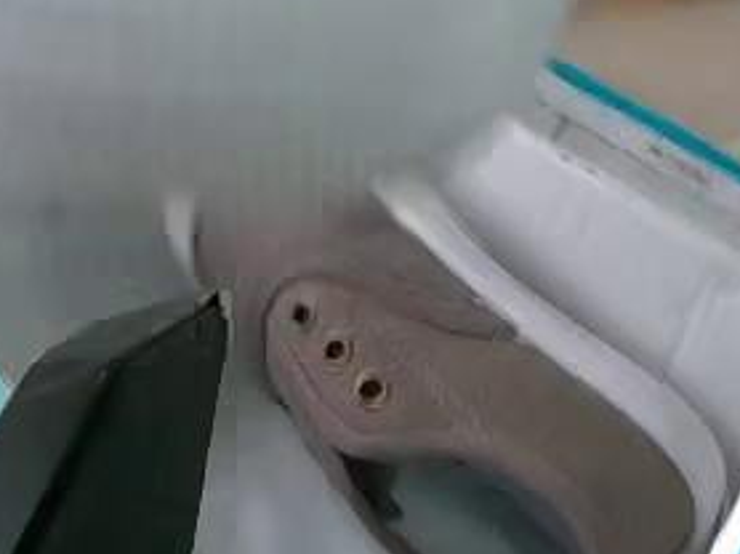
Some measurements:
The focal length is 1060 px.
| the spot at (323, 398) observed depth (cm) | 21 |
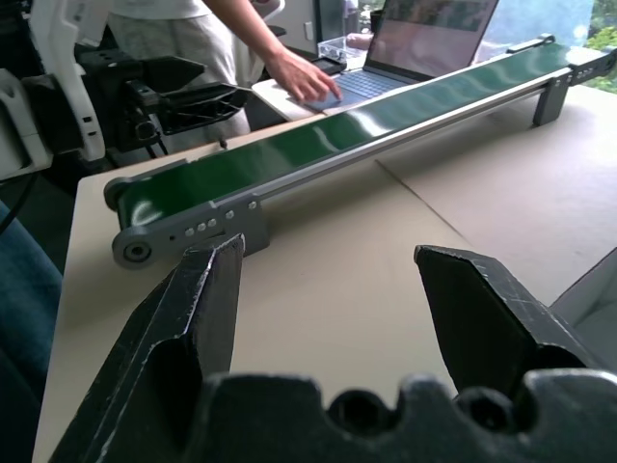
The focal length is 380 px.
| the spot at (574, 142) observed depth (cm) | 44 |
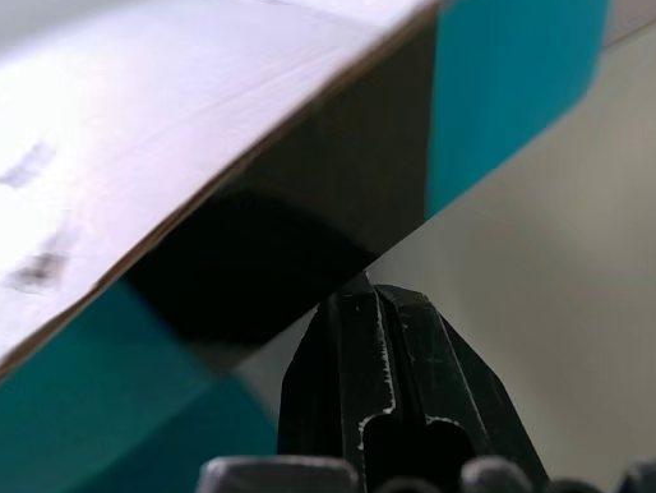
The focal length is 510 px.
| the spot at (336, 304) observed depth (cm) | 7 |
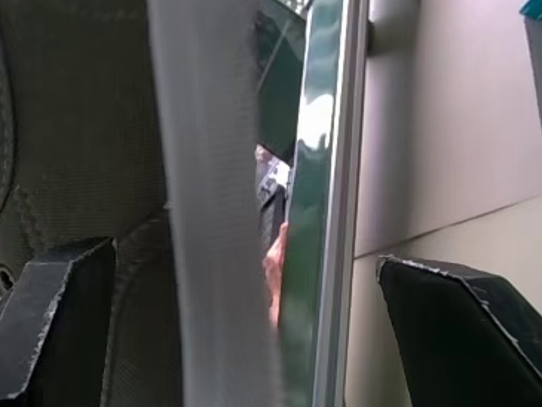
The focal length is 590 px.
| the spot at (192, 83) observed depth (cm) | 10 |
